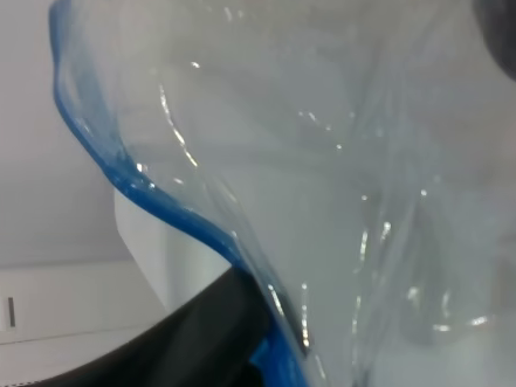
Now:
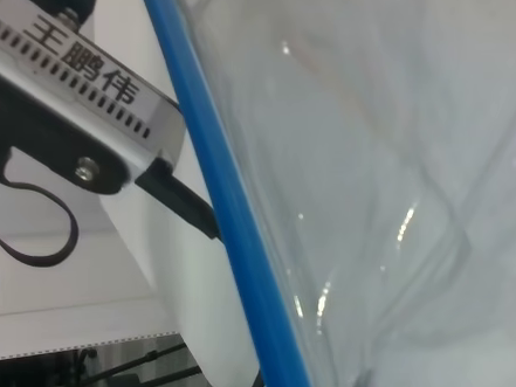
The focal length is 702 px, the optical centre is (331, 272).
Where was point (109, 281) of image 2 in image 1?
[125, 306]
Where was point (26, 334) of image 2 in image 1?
[43, 361]
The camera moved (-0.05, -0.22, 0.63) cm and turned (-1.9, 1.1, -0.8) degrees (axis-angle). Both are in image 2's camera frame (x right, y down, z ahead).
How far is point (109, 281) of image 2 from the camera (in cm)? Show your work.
In image 1: (125, 306)
Lens distortion: small
Corrected for the turn = (125, 306) rotated by (1.9, -1.1, 0.8) degrees = (110, 280)
Disparity in x = 110 − 109 = 1 px, too small to triangulate
Depth ≈ 145.7 cm
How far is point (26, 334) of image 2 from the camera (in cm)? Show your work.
In image 1: (43, 361)
Lens distortion: small
Corrected for the turn = (43, 361) rotated by (1.9, -1.1, 0.8) degrees = (27, 334)
Disparity in x = 27 − 26 = 1 px, too small to triangulate
Depth ≈ 144.8 cm
